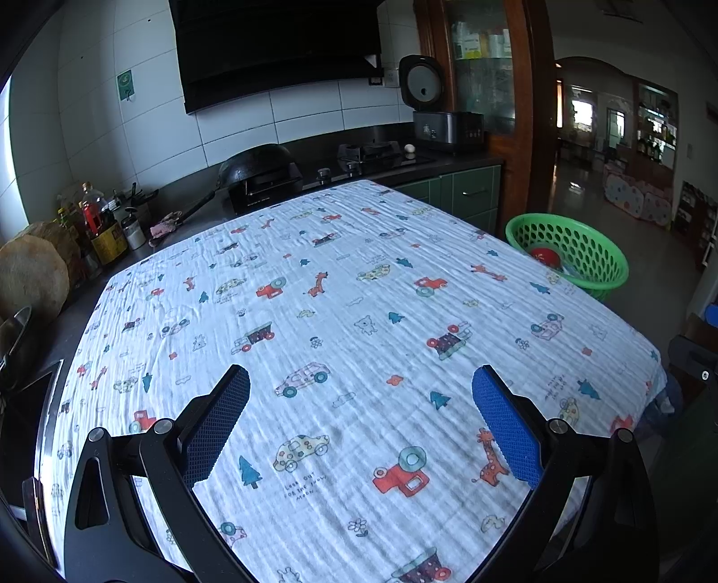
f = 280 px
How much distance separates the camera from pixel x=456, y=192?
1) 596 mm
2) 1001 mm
2
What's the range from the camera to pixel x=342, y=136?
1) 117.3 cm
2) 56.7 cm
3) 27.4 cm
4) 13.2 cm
1
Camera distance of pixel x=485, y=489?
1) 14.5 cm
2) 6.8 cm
1
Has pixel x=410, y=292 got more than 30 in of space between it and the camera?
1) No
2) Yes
1
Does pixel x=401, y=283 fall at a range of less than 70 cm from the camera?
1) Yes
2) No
1
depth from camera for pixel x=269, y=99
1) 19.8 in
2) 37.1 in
2
